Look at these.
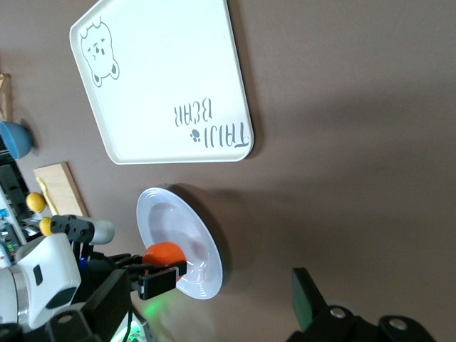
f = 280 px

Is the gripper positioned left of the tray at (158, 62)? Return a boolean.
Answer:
False
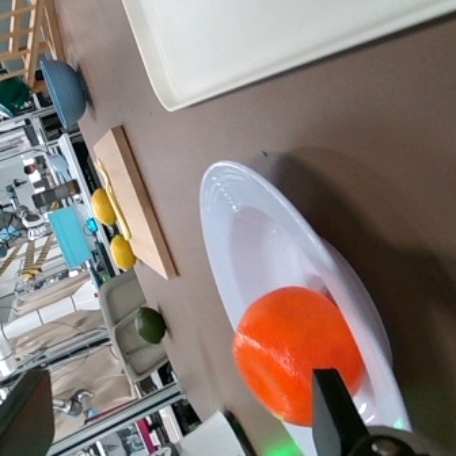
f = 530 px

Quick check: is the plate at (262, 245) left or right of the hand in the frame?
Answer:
Right
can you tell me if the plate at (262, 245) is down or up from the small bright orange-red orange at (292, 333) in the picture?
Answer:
Up
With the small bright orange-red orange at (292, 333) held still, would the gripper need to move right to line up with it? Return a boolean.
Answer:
True
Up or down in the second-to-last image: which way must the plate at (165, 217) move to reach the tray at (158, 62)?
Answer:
Up
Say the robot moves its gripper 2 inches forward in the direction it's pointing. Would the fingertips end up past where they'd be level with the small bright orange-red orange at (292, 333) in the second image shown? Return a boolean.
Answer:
False
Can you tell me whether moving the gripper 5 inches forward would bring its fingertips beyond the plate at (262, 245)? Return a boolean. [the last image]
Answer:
False
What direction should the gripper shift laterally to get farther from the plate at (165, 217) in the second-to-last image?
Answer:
Right
